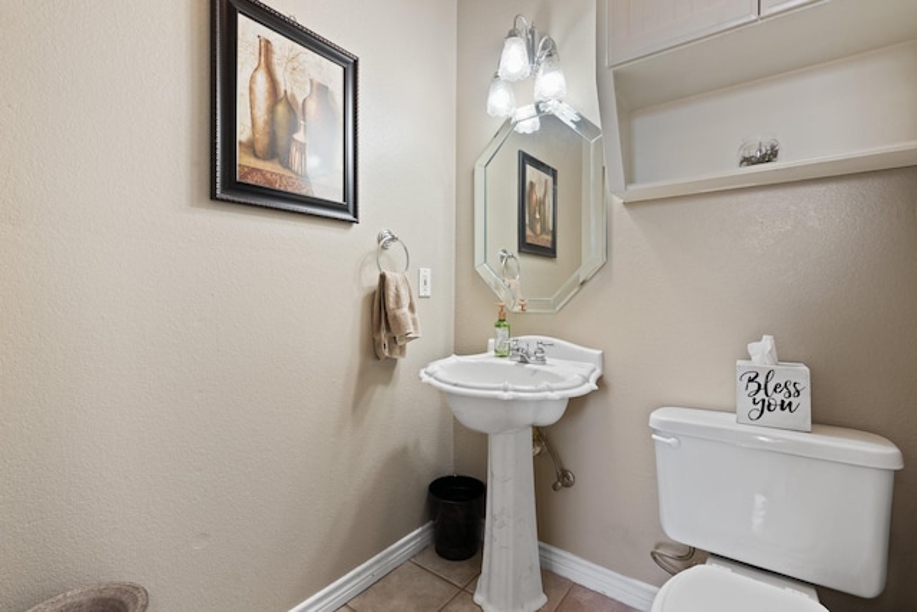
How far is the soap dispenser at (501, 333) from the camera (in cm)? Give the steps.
Opposite edges: (502, 303), (502, 357)
Physical size: about 21.1 cm
Apparent size = 357 - 303 = 54 px
Focal length: about 430 px
Distance = focal length * physical size / apparent size = 430 * 21.1 / 54 = 168.0 cm
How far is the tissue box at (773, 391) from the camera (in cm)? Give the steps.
Opposite edges: (735, 396), (811, 397)
Physical size: about 20.2 cm
Apparent size = sqrt((811 - 735)^2 + (397 - 396)^2) = 76 px
Distance = focal length * physical size / apparent size = 430 * 20.2 / 76 = 114.3 cm
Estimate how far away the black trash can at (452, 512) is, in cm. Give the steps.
Opposite edges: (456, 474), (456, 561)
Physical size: about 35.3 cm
Apparent size = 561 - 474 = 87 px
Distance = focal length * physical size / apparent size = 430 * 35.3 / 87 = 174.5 cm
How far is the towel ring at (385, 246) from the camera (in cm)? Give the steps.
Opposite edges: (381, 230), (381, 269)
Physical size: about 15.0 cm
Apparent size = 269 - 230 = 39 px
Distance = focal length * physical size / apparent size = 430 * 15.0 / 39 = 165.4 cm
